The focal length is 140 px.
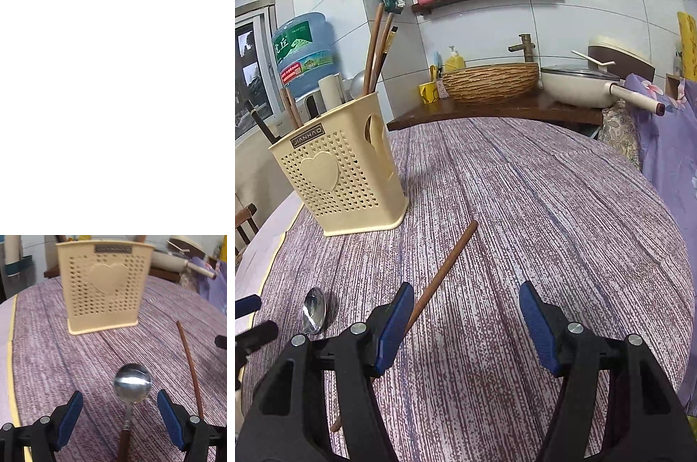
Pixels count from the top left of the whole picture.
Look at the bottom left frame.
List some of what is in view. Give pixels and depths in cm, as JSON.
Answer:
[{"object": "metal spoon", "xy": [133, 384], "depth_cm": 15.4}, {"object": "cream utensil holder", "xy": [104, 287], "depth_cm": 19.4}, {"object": "single brown chopstick", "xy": [191, 366], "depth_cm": 20.0}, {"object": "purple woven tablecloth", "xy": [78, 362], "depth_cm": 19.6}]

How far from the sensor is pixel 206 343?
24.5 cm

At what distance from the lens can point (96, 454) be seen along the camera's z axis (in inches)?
4.38

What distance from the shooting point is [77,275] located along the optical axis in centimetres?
16.9

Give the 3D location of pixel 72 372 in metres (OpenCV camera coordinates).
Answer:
(-0.056, 0.031, 0.184)

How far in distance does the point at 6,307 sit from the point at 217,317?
655 mm

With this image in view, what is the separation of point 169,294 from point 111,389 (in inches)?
14.90

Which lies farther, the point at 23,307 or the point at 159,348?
the point at 23,307

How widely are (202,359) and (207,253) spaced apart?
52.99 inches

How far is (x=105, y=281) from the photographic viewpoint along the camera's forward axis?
187 millimetres

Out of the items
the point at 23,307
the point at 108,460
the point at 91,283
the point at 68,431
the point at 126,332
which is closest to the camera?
the point at 68,431

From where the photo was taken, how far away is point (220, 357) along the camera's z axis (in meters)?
0.218

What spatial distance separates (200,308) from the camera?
1.203 feet

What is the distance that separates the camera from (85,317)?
22.5cm

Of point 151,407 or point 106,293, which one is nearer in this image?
point 151,407

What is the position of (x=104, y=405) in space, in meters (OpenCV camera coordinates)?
(-0.011, 0.065, 0.153)

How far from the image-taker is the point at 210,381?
17.9 cm

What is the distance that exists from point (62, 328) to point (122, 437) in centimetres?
21.1
